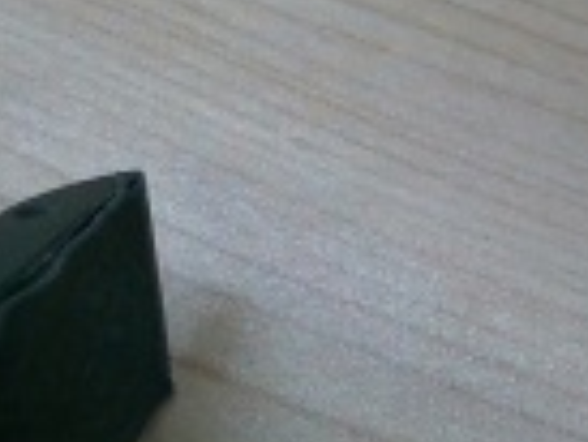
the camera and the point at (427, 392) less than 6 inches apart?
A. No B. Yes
B
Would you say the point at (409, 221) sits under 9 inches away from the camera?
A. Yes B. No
A
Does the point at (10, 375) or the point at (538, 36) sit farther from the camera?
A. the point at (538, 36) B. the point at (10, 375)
A
